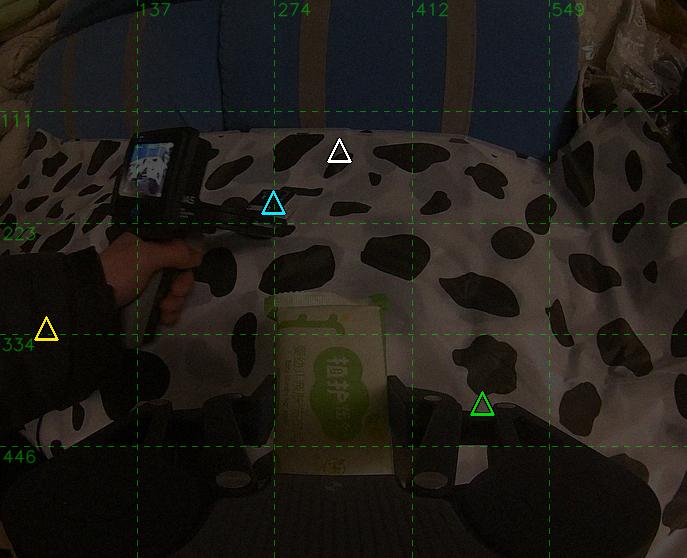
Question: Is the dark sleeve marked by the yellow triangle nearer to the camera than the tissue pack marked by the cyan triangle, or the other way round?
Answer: The dark sleeve.

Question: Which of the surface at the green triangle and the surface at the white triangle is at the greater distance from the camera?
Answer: The surface at the white triangle.

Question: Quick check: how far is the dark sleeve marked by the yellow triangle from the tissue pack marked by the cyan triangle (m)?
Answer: 0.295 m.

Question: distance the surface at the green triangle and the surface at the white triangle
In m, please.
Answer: 0.401 m.

